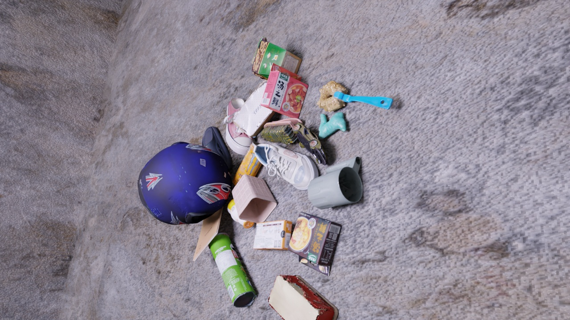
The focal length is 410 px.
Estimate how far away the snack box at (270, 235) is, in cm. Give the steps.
Edges: (254, 235), (291, 235)
Real size across the line of sight ≈ 9.9 cm
Size in the image = 291 - 254 = 37 px
Depth = focal length · real size / size in the image = 410 · 9.9 / 37 = 109.7 cm
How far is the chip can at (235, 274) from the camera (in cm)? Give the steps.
Edges: (215, 235), (249, 306)
Real size across the line of sight ≈ 23.0 cm
Size in the image = √((249 - 215)² + (306 - 235)²) = 79 px
Depth = focal length · real size / size in the image = 410 · 23.0 / 79 = 119.4 cm
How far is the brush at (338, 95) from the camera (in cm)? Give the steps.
Edges: (319, 89), (388, 109)
Real size across the line of sight ≈ 17.4 cm
Size in the image = √((388 - 319)² + (109 - 89)²) = 72 px
Depth = focal length · real size / size in the image = 410 · 17.4 / 72 = 99.1 cm
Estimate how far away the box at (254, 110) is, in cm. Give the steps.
Edges: (266, 82), (233, 121)
Real size across the line of sight ≈ 15.6 cm
Size in the image = √((266 - 233)² + (121 - 82)²) = 51 px
Depth = focal length · real size / size in the image = 410 · 15.6 / 51 = 125.4 cm
